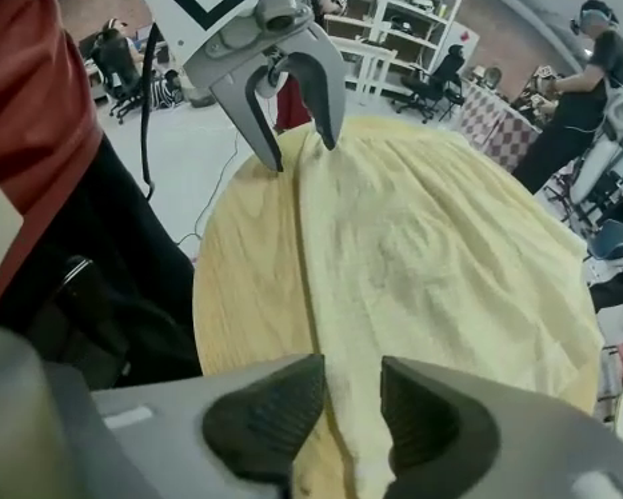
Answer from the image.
Prompt: please estimate depth for the point at (263, 146)
In metres, please. Format: JSON
Response: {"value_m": 0.171}

Prompt: Work out which of the point at (476, 94) and the point at (288, 418) is closer to the camera. Format: JSON
Response: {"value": "point at (288, 418)"}

Prompt: In terms of distance from the camera, does the point at (278, 372) exceed the point at (507, 160)? Format: JSON
Response: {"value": false}

